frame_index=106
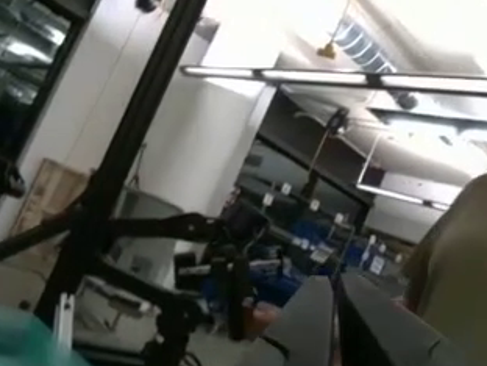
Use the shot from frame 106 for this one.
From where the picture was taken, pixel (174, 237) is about 946 millimeters away.
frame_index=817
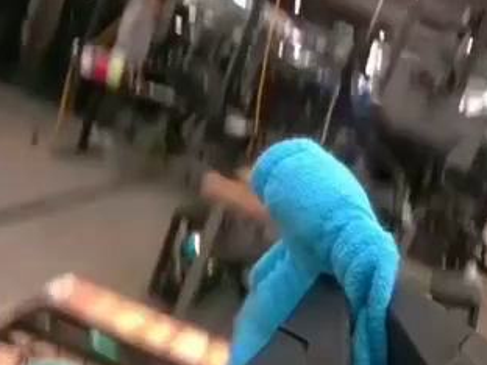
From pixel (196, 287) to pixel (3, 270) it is 1060 millimeters.
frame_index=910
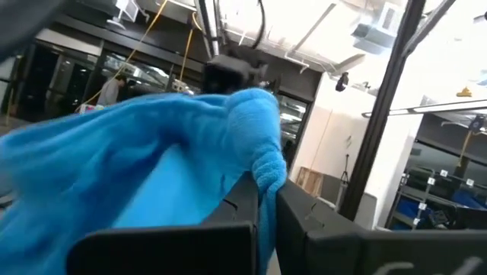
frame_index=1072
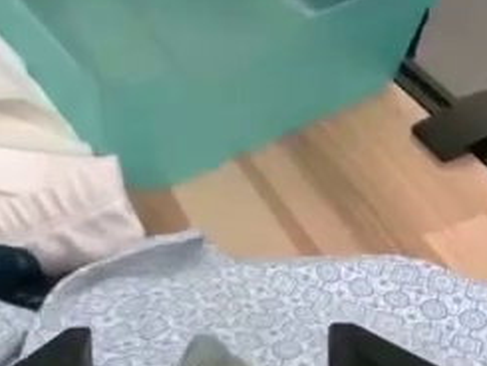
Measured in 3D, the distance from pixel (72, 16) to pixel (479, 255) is 276 millimeters.
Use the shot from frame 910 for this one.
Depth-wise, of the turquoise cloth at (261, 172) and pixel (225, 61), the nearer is the turquoise cloth at (261, 172).
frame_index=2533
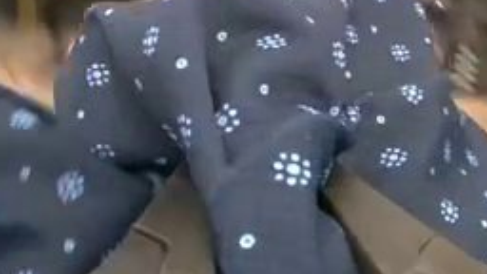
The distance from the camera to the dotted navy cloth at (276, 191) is 80 millimeters.
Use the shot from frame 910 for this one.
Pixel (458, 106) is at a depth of 2567 millimeters.
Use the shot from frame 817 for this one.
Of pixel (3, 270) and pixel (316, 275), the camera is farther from pixel (3, 270).
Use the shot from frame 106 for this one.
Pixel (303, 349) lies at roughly 69 millimeters from the camera.
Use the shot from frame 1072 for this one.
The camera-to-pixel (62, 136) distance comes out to 308 millimeters.
